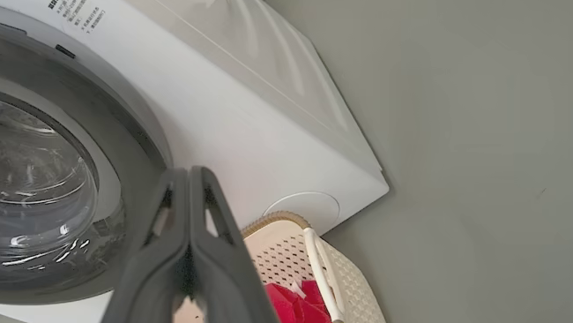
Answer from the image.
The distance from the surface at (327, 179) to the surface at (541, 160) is twenty-one centimetres.
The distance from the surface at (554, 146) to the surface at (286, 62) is twenty-nine centimetres.
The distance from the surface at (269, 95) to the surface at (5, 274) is forty-four centimetres.
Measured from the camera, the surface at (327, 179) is fifty-five centimetres away.
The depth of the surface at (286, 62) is fifty-seven centimetres.
